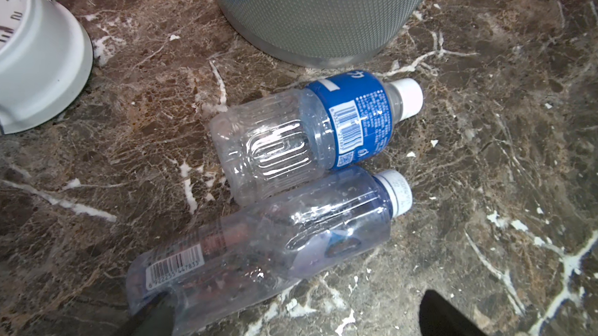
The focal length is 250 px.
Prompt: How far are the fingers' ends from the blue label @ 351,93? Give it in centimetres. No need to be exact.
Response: About 12 cm.

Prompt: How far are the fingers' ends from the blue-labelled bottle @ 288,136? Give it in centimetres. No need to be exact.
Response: About 9 cm.

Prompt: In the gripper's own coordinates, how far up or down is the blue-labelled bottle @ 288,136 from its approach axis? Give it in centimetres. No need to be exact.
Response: 3 cm up.

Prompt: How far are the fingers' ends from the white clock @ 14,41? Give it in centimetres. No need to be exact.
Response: About 22 cm.

